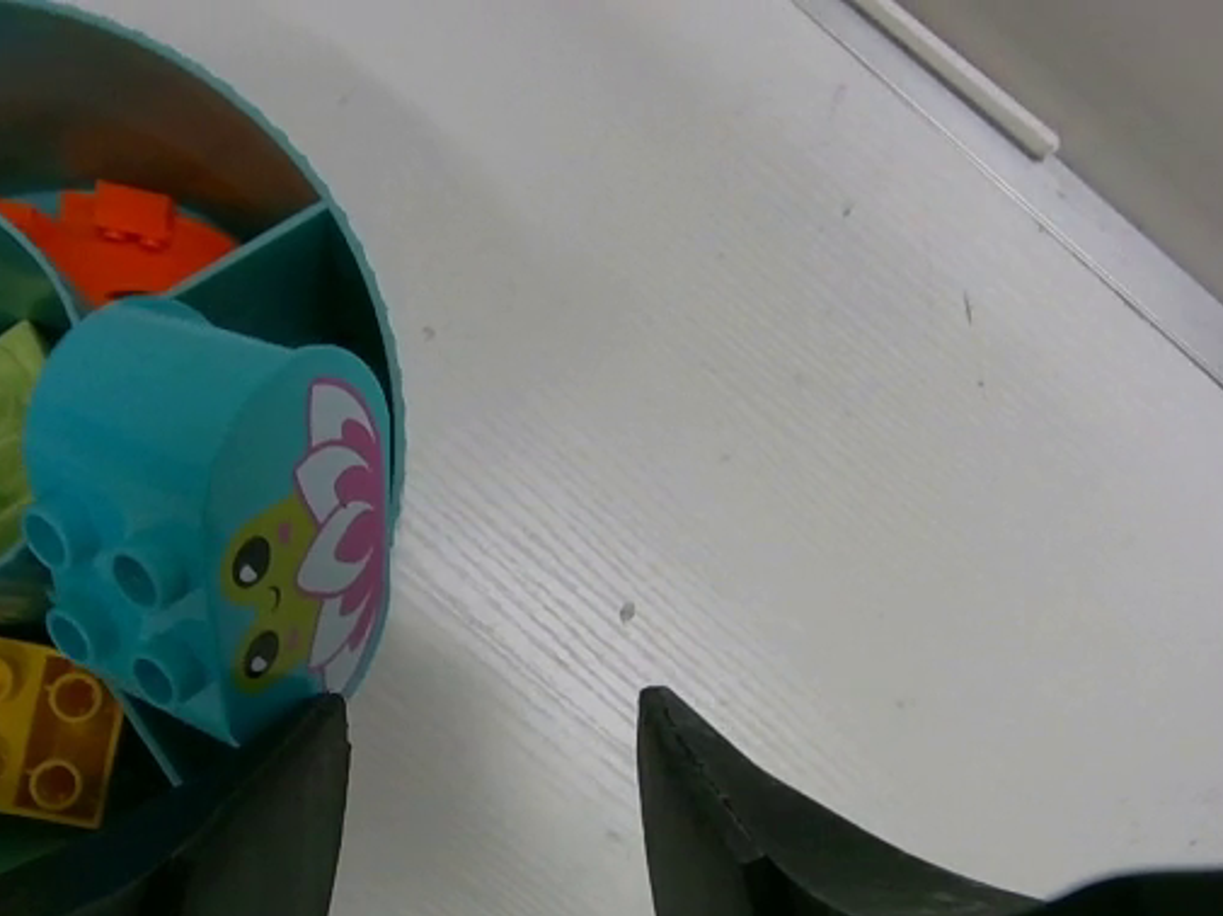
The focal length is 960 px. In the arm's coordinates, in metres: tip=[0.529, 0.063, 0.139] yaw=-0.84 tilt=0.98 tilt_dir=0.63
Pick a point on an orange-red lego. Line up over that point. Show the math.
Orange-red lego: pixel (110, 231)
Spot straight below the gripper: (451, 702)
Error right in the picture ~ -0.074 m
Error up in the picture ~ 0.100 m
Picture right, in the arm's axes = (cos(yaw), sin(yaw)) = (cos(-0.84), sin(-0.84)) = (0.667, -0.745)
Picture up, in the arm's axes = (-sin(yaw), cos(yaw)) = (0.745, 0.667)
Move = error right * picture right + error up * picture up = -0.074 * (0.667, -0.745) + 0.100 * (0.745, 0.667) = (0.025, 0.122) m
Target = tip + move = (0.529, 0.063) + (0.025, 0.122) = (0.554, 0.185) m
Length of the move = sqrt(0.025**2 + 0.122**2) = 0.125 m
Already lined up (within 0.02 m)? 0.125 >= 0.02, so no
